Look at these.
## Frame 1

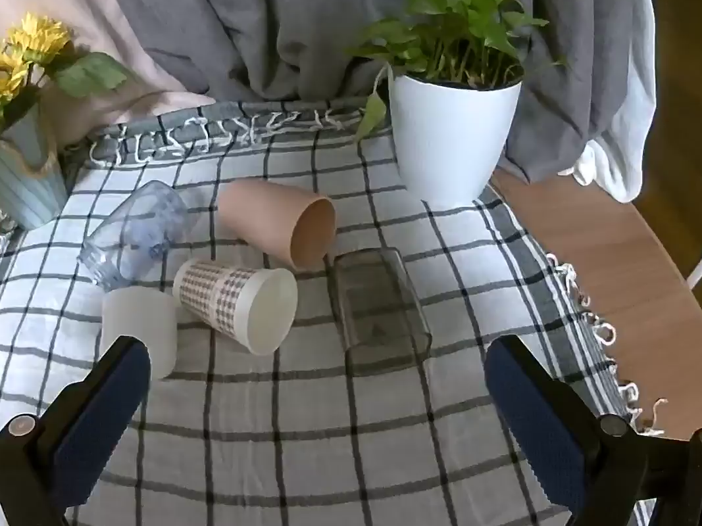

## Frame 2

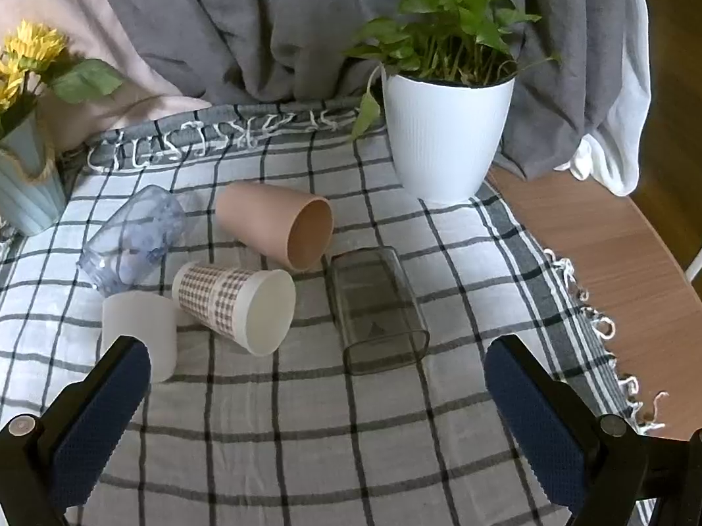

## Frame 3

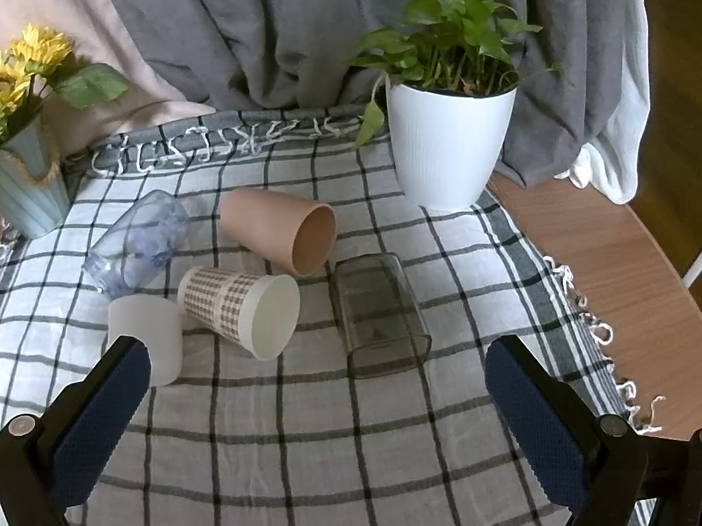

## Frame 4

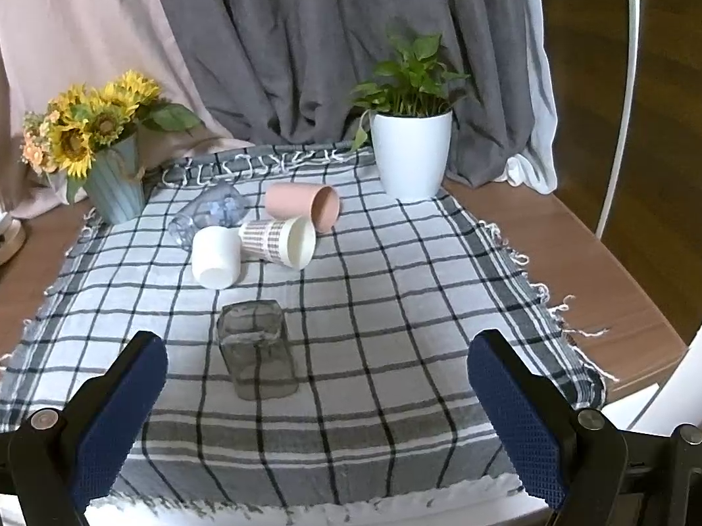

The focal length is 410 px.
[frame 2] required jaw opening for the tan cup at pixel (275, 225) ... 0.066 m.
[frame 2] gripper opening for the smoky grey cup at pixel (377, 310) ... 0.076 m.
